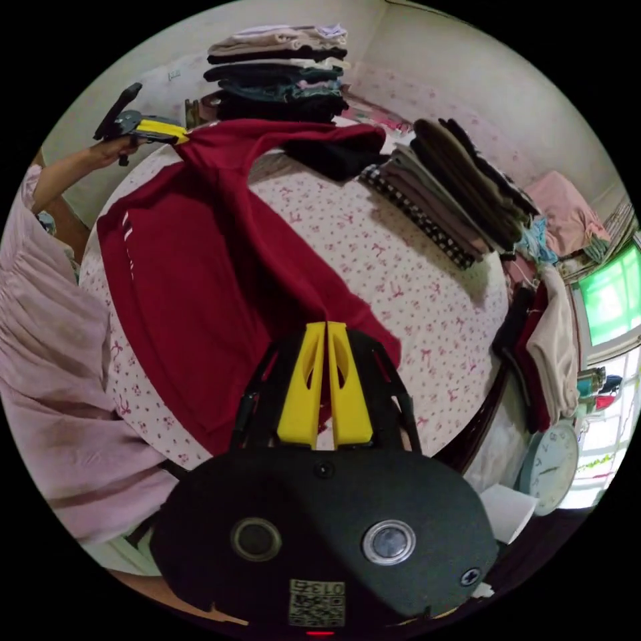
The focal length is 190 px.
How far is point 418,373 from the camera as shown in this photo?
32.3 cm

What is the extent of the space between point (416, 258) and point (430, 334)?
0.19m

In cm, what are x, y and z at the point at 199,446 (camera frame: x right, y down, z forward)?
(-19.4, 18.9, 22.2)

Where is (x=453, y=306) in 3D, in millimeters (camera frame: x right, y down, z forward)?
(319, -48, 387)

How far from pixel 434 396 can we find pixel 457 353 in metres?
0.12

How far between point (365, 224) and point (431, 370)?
35.5 cm

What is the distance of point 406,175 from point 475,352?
1.576 feet

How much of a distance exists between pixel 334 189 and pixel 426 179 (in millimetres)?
240

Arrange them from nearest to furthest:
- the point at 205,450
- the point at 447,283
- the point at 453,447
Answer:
the point at 205,450
the point at 453,447
the point at 447,283

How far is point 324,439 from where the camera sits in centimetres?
26.2

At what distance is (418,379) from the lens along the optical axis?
0.32m

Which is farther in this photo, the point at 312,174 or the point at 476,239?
the point at 312,174

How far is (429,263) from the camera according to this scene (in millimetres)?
406

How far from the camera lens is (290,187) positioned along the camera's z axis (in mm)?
386

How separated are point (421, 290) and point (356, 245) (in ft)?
0.57

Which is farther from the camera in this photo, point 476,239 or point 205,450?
point 476,239

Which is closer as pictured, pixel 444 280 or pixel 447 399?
pixel 447 399

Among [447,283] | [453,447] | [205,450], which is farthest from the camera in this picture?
[447,283]

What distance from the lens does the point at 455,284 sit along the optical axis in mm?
411

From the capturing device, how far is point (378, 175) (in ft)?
1.33

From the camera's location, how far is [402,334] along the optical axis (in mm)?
337

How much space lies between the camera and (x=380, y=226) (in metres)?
0.40

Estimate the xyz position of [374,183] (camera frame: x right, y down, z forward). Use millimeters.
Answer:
(150, -403, 425)
